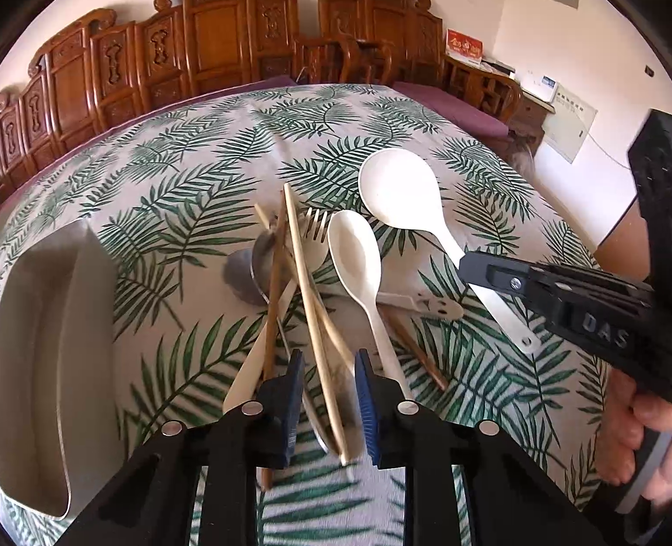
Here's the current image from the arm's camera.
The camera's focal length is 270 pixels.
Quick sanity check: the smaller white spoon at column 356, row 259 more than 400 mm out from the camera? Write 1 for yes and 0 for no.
0
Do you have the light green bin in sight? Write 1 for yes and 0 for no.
0
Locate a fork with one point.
column 315, row 223
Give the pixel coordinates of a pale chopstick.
column 306, row 299
